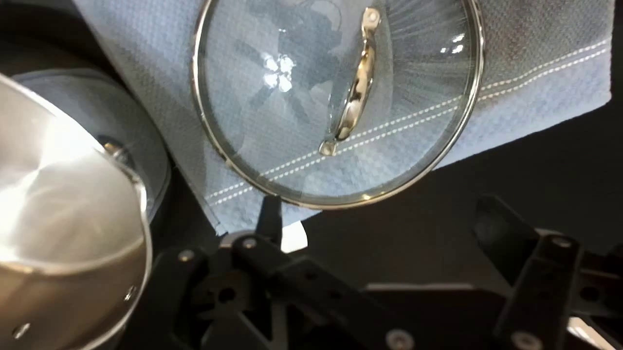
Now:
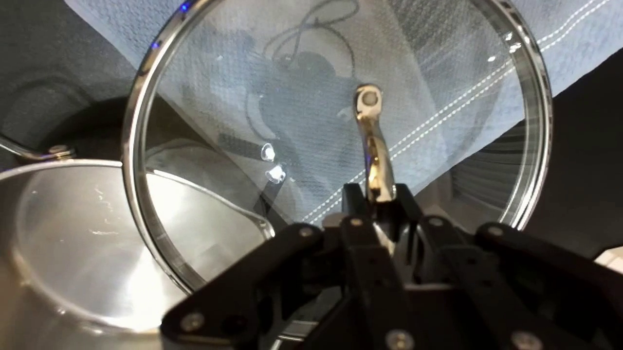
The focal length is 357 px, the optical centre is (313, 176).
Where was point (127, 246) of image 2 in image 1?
[15, 169]
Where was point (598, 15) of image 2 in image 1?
[561, 76]
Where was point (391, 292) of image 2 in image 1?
on the gripper
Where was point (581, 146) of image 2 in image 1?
[515, 202]
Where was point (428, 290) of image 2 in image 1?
on the gripper
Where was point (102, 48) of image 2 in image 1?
out of view
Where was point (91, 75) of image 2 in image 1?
out of view
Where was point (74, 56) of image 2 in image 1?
out of view
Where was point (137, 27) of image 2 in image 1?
out of view
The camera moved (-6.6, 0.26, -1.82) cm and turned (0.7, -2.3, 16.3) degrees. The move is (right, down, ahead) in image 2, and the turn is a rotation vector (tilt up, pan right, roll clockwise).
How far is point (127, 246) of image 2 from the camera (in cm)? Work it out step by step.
Match in image 1: (15, 169)
Lens distortion: small
With the camera's turn undone = (15, 169) rotated by (-0.7, 2.3, -16.3) degrees = (48, 253)
Parallax in x = 48 − 127 = -79 px
Pixels from centre = 48 − 313 = -265 px
Depth = (focal length × move right − pixels from centre × move ahead) ÷ parallax = (357 × (-6.6) − (-265) × (-1.82)) ÷ (-79) = (-2356.2 − 482.3) ÷ (-79) = -2838.5 ÷ (-79) = 35.9 cm
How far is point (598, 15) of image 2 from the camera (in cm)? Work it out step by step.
Match in image 1: (561, 76)
Lens distortion: small
With the camera's turn undone = (561, 76) rotated by (-0.7, 2.3, -16.3) degrees = (543, 9)
Parallax in x = 543 − 598 = -55 px
Pixels from centre = 543 − 313 = 230 px
Depth = (focal length × move right − pixels from centre × move ahead) ÷ parallax = (357 × (-6.6) − 230 × (-1.82)) ÷ (-55) = (-2356.2 − (-418.6)) ÷ (-55) = -1937.6 ÷ (-55) = 35.2 cm
